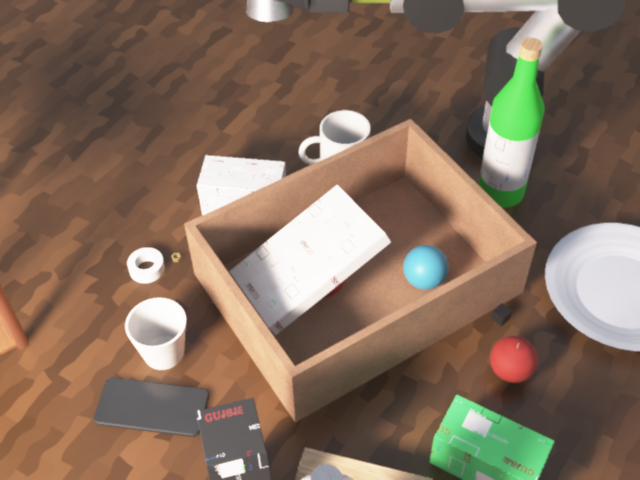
Compared with the phone located at (151, 406), is the spot at (400, 215) farther from the camera? Return a boolean.
=> true
Compared with the spot at (614, 454), is the spot at (639, 239) farther from the camera? Return a boolean.
=> true
please estimate depth for the bottle located at (514, 130)
Answer in meters.
=> 1.31 metres
how far is the bottle located at (514, 130) from the block located at (501, 314) in real life
Answer in meters.
=> 0.27 metres
Which would the camera see as farther away: the spot at (119, 333) or the spot at (9, 116)?
=> the spot at (9, 116)
Check: the spot at (529, 401) nearer than 0.6 metres to camera? Return a boolean.
=> false
need distance the phone located at (151, 406) to the spot at (614, 454)
Answer in meters.
=> 0.62 metres
